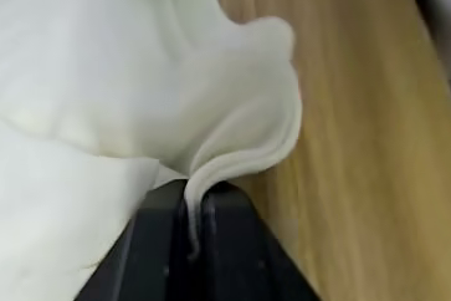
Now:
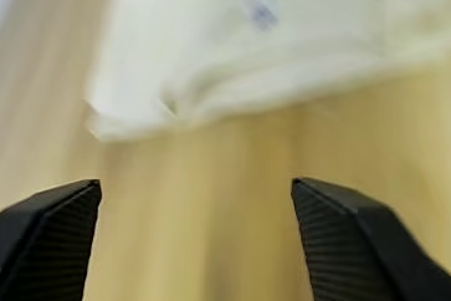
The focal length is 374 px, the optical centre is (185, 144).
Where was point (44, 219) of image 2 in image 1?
on the gripper
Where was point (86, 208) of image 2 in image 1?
on the gripper
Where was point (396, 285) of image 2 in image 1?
on the gripper
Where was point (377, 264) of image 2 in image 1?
on the gripper
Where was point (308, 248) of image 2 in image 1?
on the gripper
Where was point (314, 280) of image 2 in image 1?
on the gripper
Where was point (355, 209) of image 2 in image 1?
on the gripper
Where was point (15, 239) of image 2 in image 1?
on the gripper
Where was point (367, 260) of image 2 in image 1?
on the gripper
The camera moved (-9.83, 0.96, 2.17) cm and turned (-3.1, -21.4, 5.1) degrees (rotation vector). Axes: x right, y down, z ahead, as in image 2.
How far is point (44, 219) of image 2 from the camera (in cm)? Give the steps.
Same point in image 1: it moves with the camera, so can't triangulate
Depth ≈ 6.9 cm
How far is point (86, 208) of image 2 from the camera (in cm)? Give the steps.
Same point in image 1: it moves with the camera, so can't triangulate
Depth ≈ 8.9 cm
